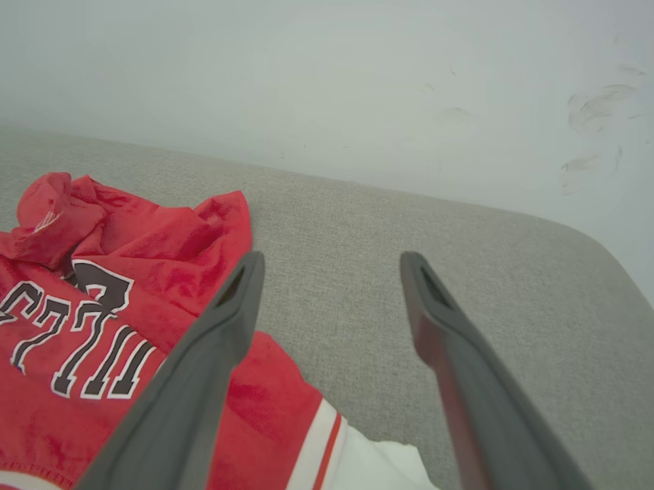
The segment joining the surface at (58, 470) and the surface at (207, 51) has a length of 547 mm.
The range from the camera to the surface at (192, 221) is 288 mm.
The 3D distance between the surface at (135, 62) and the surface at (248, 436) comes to 611 mm.
